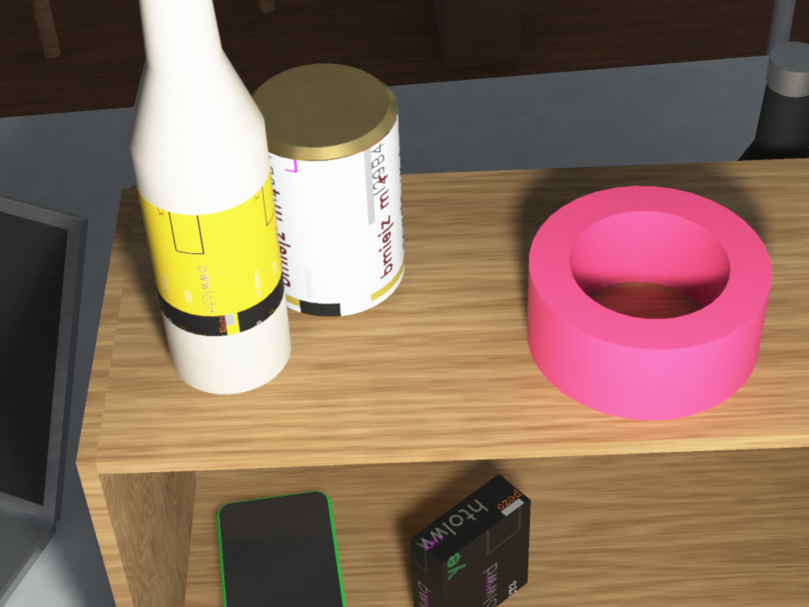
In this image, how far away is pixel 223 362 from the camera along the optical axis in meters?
0.728

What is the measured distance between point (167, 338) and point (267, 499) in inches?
11.37

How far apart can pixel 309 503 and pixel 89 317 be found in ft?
0.874

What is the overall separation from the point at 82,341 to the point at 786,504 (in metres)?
0.523

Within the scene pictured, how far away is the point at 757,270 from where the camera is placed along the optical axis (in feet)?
2.375

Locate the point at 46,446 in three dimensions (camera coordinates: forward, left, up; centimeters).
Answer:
(99.6, 23.3, -9.3)

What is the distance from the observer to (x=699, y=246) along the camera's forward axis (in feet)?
2.480

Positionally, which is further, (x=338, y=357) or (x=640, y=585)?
(x=640, y=585)

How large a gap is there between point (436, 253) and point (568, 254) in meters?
0.097

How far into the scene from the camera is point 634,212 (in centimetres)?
75.8

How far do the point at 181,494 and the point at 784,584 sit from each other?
38.3 centimetres

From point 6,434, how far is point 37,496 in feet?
0.151

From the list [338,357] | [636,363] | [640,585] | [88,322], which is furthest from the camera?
[88,322]

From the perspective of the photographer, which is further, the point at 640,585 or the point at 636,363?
the point at 640,585

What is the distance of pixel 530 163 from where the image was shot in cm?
128.1

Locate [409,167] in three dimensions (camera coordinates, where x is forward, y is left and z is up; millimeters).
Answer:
(1282, -4, 114)

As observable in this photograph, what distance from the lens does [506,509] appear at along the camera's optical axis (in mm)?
902

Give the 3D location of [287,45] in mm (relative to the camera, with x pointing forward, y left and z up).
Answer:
(2609, 199, 440)

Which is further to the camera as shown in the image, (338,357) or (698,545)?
(698,545)

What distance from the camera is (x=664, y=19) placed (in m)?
2.627

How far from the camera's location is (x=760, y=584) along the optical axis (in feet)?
3.150

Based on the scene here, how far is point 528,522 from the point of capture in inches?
36.28

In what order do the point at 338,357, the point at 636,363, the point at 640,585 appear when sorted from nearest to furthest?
1. the point at 636,363
2. the point at 338,357
3. the point at 640,585
